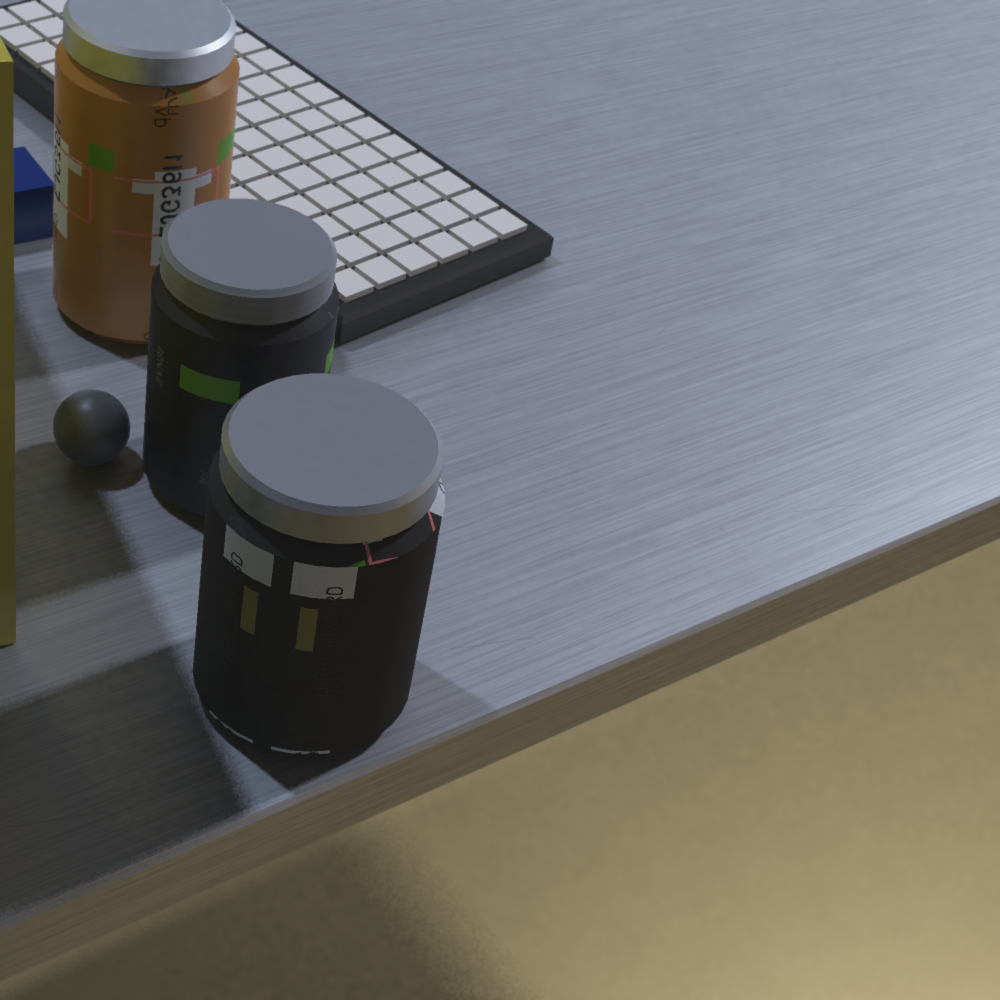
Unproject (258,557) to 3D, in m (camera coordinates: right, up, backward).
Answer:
(-0.073, -0.017, -0.570)

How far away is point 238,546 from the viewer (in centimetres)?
57.3

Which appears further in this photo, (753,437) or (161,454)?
(753,437)

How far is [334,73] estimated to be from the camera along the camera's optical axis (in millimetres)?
986

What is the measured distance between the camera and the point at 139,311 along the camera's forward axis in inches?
30.12

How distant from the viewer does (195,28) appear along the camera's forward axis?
0.715m

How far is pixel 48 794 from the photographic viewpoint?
1.962 ft

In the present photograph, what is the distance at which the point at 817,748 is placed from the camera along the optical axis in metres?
1.744

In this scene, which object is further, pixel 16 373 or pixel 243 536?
pixel 16 373

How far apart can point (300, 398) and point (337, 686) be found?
0.092m

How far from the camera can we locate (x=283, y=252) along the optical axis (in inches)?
25.99

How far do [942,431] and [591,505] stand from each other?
0.179m

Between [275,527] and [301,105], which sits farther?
[301,105]

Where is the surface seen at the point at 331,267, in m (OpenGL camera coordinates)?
(-0.059, 0.081, -0.660)

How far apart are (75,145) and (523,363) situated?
0.691 ft

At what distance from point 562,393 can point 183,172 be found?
18.6cm

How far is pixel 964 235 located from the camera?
3.160ft
